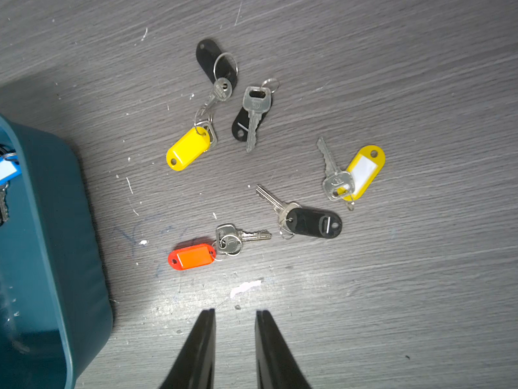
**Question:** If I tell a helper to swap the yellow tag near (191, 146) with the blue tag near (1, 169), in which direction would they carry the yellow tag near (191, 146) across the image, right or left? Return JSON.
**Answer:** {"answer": "left"}

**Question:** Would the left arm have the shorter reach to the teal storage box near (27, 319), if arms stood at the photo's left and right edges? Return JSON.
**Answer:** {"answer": "yes"}

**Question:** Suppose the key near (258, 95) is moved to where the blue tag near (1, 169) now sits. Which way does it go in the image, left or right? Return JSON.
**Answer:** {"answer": "left"}

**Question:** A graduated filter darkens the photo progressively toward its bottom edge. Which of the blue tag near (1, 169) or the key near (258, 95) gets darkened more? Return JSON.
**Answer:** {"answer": "the blue tag"}

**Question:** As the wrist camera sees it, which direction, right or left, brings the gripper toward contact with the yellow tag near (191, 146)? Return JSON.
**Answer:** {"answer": "left"}

